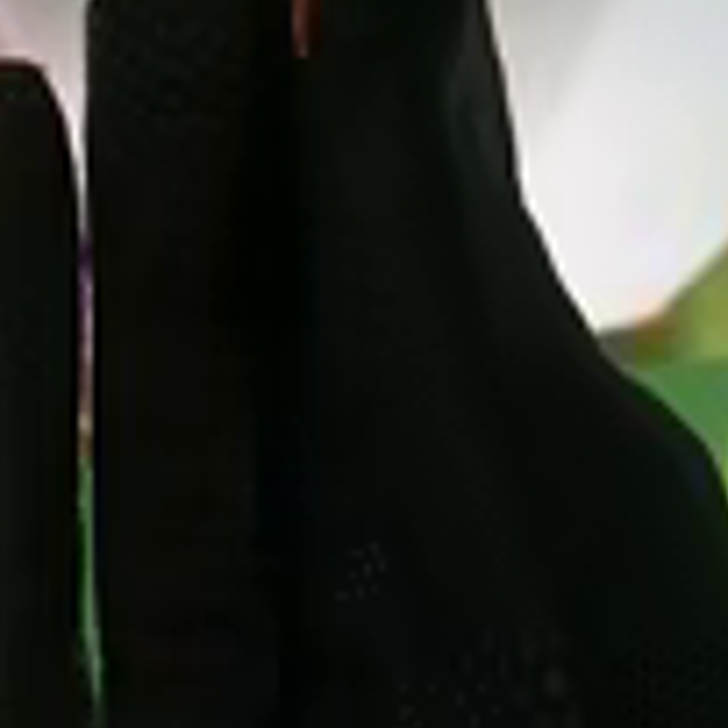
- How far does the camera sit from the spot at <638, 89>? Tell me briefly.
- Looks like 7.4in.
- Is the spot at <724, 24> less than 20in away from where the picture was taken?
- yes
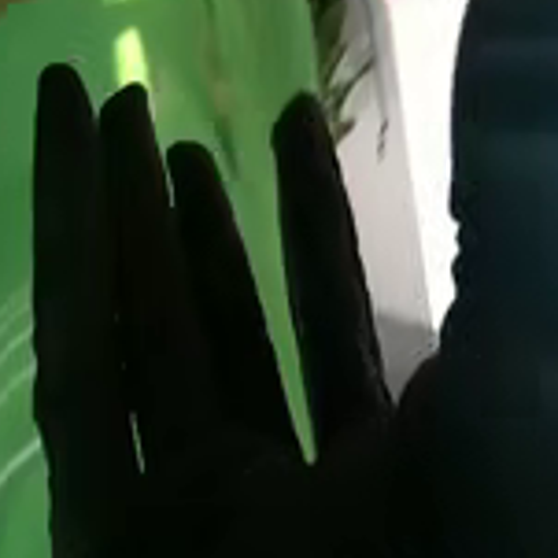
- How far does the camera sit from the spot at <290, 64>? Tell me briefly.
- Looks like 55.5in.
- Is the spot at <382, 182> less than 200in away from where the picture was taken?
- yes
